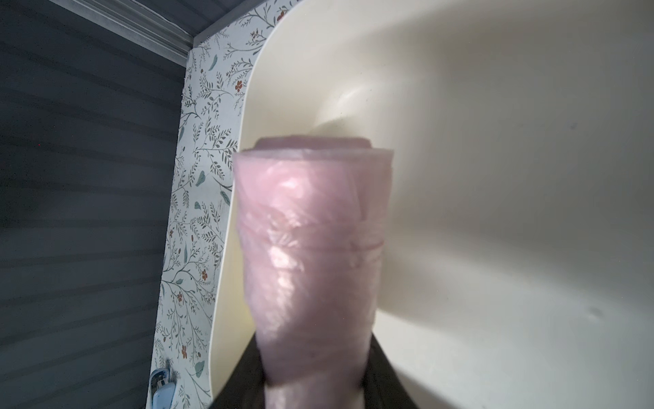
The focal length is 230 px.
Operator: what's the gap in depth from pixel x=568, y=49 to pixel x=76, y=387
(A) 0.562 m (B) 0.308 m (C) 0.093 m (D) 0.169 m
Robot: B
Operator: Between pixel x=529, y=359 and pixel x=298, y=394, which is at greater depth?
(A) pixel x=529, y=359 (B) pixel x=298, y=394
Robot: A
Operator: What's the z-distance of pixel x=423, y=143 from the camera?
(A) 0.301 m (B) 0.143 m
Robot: B
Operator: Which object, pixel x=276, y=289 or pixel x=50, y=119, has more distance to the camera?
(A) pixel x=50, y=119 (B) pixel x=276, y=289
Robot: A
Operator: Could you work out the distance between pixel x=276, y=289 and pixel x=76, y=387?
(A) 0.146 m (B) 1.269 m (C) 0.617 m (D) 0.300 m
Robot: C
